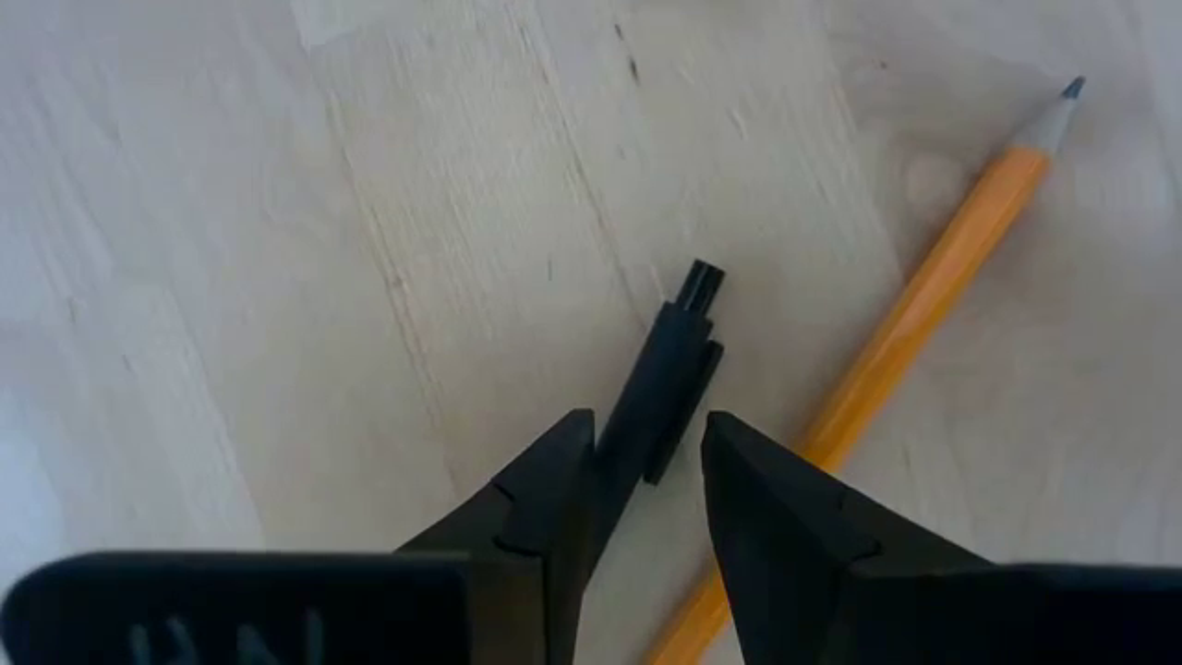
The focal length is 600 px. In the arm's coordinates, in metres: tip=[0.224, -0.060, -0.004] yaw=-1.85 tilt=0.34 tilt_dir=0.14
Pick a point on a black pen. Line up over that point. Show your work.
Black pen: at (669, 377)
Where the gripper would land: (651, 441)
Offset right in the image ≈ 0.003 m
Offset up in the image ≈ 0.012 m
Image right, in the arm's axes = (cos(yaw), sin(yaw)) = (cos(-1.85), sin(-1.85)) = (-0.276, -0.961)
Image up, in the arm's axes = (-sin(yaw), cos(yaw)) = (0.961, -0.276)
Move = offset right × image right + offset up × image up = 0.003 × (-0.276, -0.961) + 0.012 × (0.961, -0.276) = (0.011, -0.006) m
Target = tip + move = (0.224, -0.060) + (0.011, -0.006) = (0.235, -0.066) m
Distance to move = √(0.011² + (-0.006)²) = 0.013 m
Lined up before moving (within 0.02 m)? 0.013 < 0.02, so yes
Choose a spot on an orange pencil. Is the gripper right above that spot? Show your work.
Orange pencil: at (887, 351)
Where the gripper would land: (651, 441)
Offset right in the image ≈ 0.041 m
Offset up in the image ≈ 0.017 m
Image right, in the arm's axes = (cos(yaw), sin(yaw)) = (cos(-1.85), sin(-1.85)) = (-0.276, -0.961)
Image up, in the arm's axes = (-sin(yaw), cos(yaw)) = (0.961, -0.276)
Move = offset right × image right + offset up × image up = 0.041 × (-0.276, -0.961) + 0.017 × (0.961, -0.276) = (0.005, -0.044) m
Target = tip + move = (0.224, -0.060) + (0.005, -0.044) = (0.229, -0.104) m
Distance to move = √(0.005² + (-0.044)²) = 0.044 m
Lined up (within 0.02 m)? 0.044 ≥ 0.02, so no
